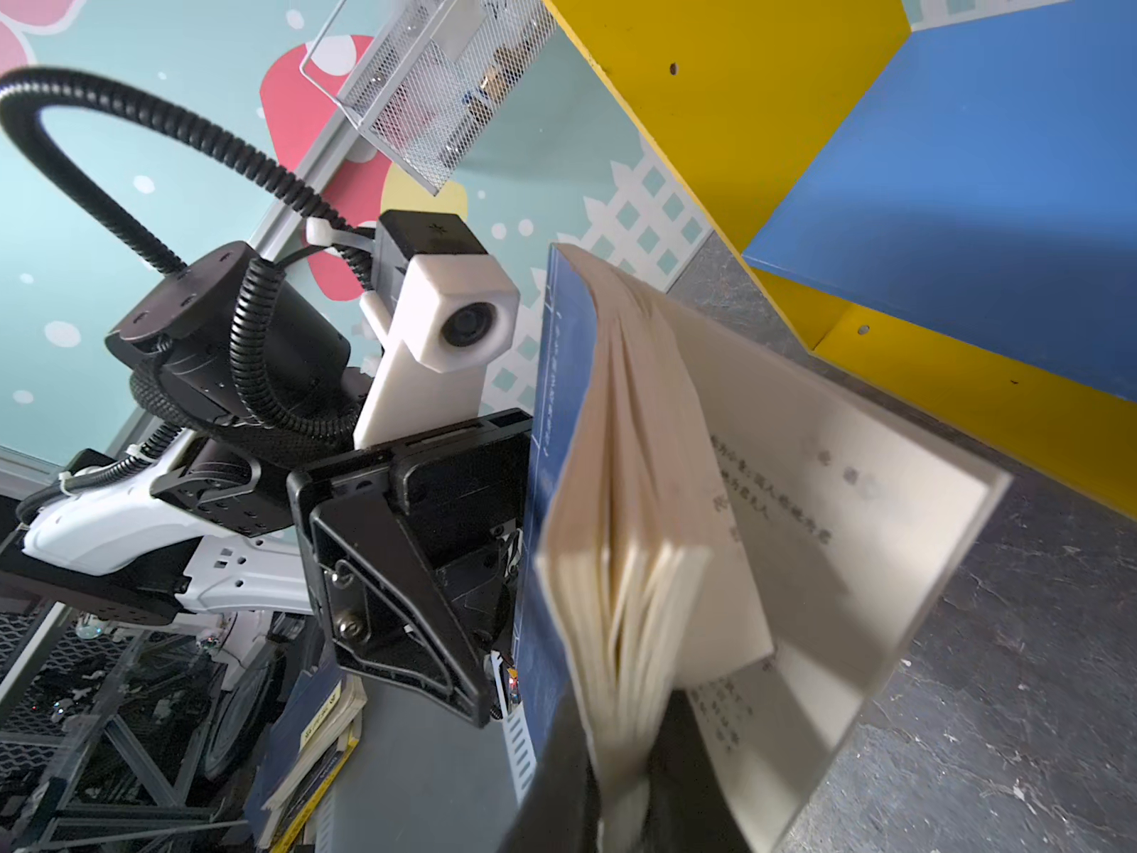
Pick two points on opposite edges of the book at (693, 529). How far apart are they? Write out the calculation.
Actual size ~ 6.8 cm
Endpoints: (586, 735), (784, 359)
Size in the image = sqrt((784 - 586)**2 + (735 - 359)**2) = 425 px
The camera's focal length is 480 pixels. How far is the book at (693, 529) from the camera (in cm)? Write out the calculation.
Distance = focal length * actual size / size in the image = 480 * 6.8 / 425 = 7.7 cm
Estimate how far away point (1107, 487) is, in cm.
27.1
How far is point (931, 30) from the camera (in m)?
0.349
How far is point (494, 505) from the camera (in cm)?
20.8
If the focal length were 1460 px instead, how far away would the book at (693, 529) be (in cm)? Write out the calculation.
Distance = focal length * actual size / size in the image = 1460 * 6.8 / 425 = 23.4 cm
